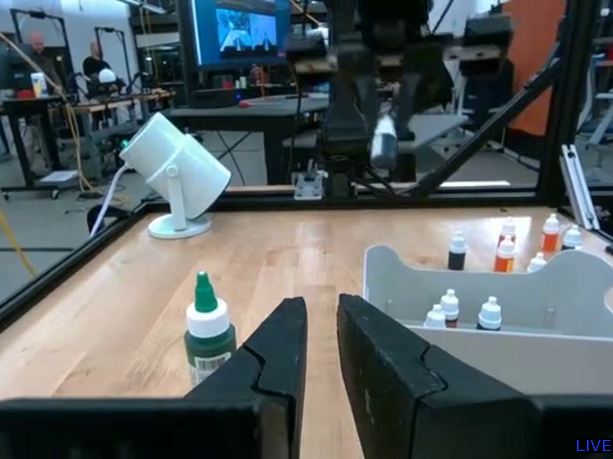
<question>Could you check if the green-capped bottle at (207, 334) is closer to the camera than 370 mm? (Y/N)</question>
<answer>Y</answer>
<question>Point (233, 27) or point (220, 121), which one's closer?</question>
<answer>Point (220, 121)</answer>
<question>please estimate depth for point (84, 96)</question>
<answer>About 2990 mm</answer>
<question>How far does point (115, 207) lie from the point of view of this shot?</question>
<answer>About 618 mm</answer>
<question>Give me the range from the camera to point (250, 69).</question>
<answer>About 1303 mm</answer>
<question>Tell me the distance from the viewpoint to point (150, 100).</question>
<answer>About 3322 mm</answer>
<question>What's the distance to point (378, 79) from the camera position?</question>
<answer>About 343 mm</answer>
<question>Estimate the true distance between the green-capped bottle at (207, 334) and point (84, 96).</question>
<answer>About 3344 mm</answer>
